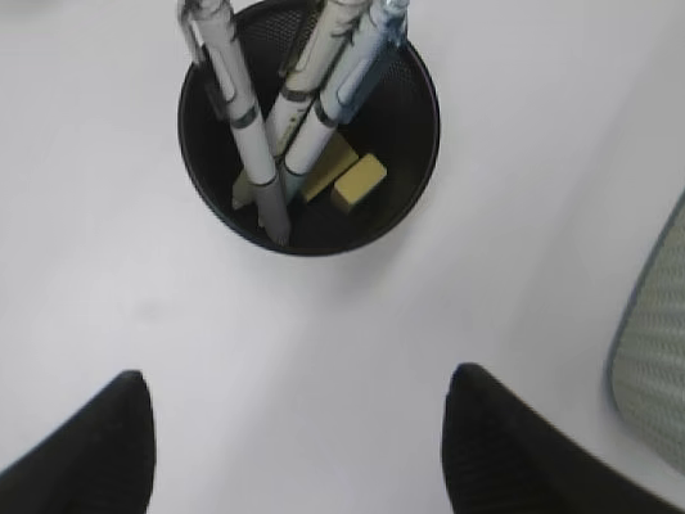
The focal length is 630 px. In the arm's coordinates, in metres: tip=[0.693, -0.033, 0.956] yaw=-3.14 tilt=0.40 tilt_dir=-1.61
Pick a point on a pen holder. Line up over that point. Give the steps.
Pen holder: at (397, 127)
Spot straight below the gripper: (290, 328)
Error right in the image: about 0.039 m
Error up in the image: about 0.081 m
Image right, in the arm's axes = (cos(yaw), sin(yaw)) = (cos(-3.14), sin(-3.14)) = (-1.000, -0.002)
Image up, in the arm's axes = (-sin(yaw), cos(yaw)) = (0.002, -1.000)
Move = error right * image right + error up * image up = 0.039 * (-1.000, -0.002) + 0.081 * (0.002, -1.000) = (-0.039, -0.081) m
Target = tip + move = (0.693, -0.033) + (-0.039, -0.081) = (0.654, -0.114) m
Length of the move = sqrt((-0.039)^2 + (-0.081)^2) = 0.090 m
Lined up before moving (within 0.02 m)? 0.090 >= 0.02, so no
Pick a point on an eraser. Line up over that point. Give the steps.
Eraser: at (368, 172)
Spot straight below the gripper: (290, 328)
Error right in the image: about 0.032 m
Error up in the image: about 0.068 m
Image right, in the arm's axes = (cos(yaw), sin(yaw)) = (cos(-3.14), sin(-3.14)) = (-1.000, -0.002)
Image up, in the arm's axes = (-sin(yaw), cos(yaw)) = (0.002, -1.000)
Move = error right * image right + error up * image up = 0.032 * (-1.000, -0.002) + 0.068 * (0.002, -1.000) = (-0.032, -0.068) m
Target = tip + move = (0.693, -0.033) + (-0.032, -0.068) = (0.661, -0.101) m
Length of the move = sqrt((-0.032)^2 + (-0.068)^2) = 0.075 m
Lined up before moving (within 0.02 m)? 0.075 >= 0.02, so no
